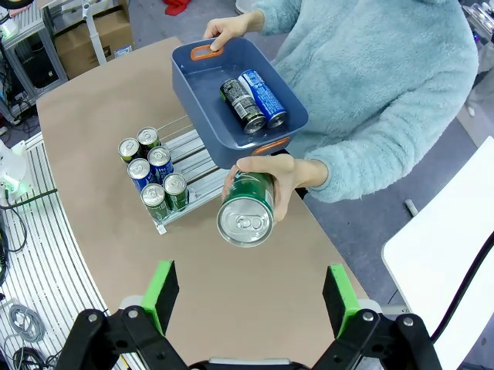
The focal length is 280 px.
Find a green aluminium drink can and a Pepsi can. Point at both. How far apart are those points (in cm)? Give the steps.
Green aluminium drink can: at (175, 183), depth ≈ 58.8 cm
Pepsi can: at (270, 105), depth ≈ 54.1 cm
Difference in the image plane ≈ 25.3 cm
Depth difference = 58.8 − 54.1 = 4.7 cm
Total distance = √(difference in the image plane² + depth difference²) = √(25.3² + 4.7²) = 25.7 cm
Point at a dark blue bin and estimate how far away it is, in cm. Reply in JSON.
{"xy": [201, 69], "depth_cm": 59.7}
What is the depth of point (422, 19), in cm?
37.9
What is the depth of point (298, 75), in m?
0.631
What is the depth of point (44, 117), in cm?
74.9
